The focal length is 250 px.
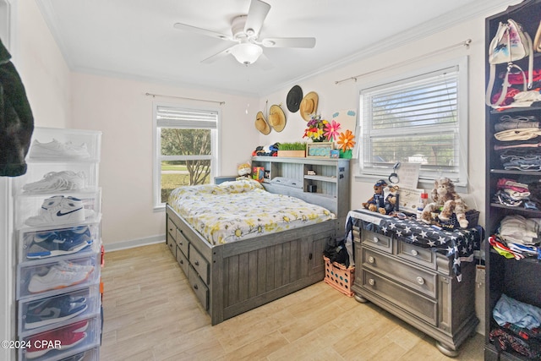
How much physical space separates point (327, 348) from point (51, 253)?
1842mm

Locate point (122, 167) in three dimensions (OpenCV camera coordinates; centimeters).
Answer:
(-216, -19, 361)

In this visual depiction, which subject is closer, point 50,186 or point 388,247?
point 50,186

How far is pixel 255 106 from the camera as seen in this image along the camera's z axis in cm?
469

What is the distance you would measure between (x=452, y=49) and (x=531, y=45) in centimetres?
62

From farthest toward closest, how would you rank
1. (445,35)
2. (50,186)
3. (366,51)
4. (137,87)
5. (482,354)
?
(137,87), (366,51), (445,35), (482,354), (50,186)

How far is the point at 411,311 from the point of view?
1.90m

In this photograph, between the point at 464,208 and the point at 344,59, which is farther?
the point at 344,59

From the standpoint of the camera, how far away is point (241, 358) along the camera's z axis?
1667 mm

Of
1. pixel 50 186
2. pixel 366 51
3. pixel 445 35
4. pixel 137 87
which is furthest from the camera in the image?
pixel 137 87

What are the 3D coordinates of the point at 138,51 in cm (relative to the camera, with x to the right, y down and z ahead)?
(-150, -146, 279)

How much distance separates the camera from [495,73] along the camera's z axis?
1.61m

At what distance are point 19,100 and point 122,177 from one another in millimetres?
2933

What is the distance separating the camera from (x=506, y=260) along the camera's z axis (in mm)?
1767

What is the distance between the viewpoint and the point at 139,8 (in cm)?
196

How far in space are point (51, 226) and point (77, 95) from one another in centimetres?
271

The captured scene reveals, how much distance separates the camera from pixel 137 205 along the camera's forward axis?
3.73 metres

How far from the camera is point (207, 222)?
223 centimetres

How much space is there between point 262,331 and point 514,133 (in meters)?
2.19

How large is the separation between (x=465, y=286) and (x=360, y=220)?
856mm

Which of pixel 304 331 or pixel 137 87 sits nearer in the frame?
pixel 304 331

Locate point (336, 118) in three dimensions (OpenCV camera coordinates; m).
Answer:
(0.83, -0.77, 3.07)

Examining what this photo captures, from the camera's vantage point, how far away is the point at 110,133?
3504 millimetres
